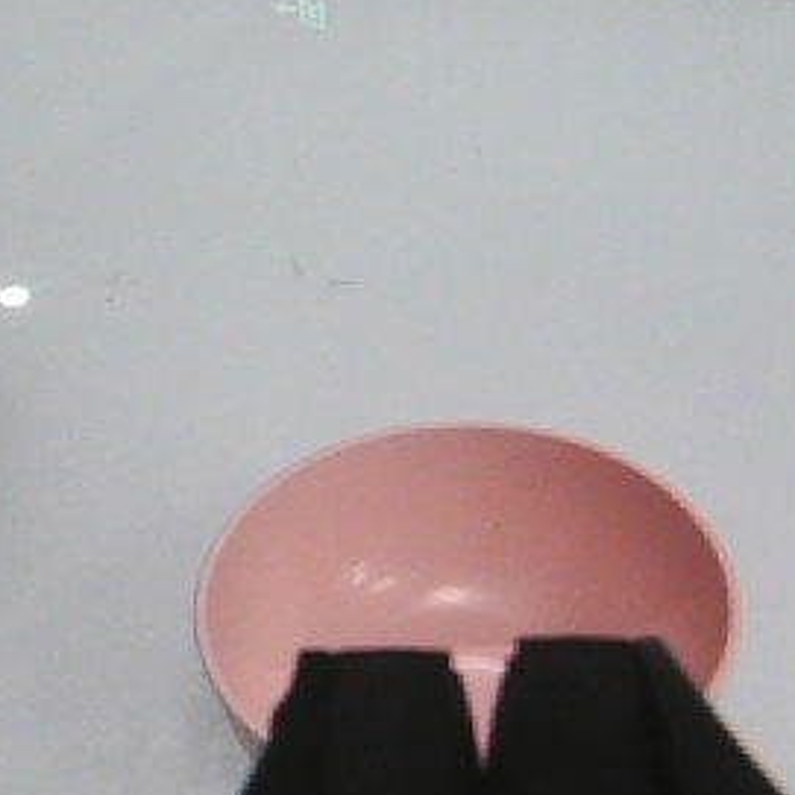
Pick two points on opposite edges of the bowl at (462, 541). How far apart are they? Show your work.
True span ≈ 13.0 cm
Edge pixels: (200, 582), (731, 582)
Span in pixels = 731 − 200 = 531 px
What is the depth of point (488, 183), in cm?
66.0
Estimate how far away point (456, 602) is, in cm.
40.4
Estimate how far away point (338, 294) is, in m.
0.579
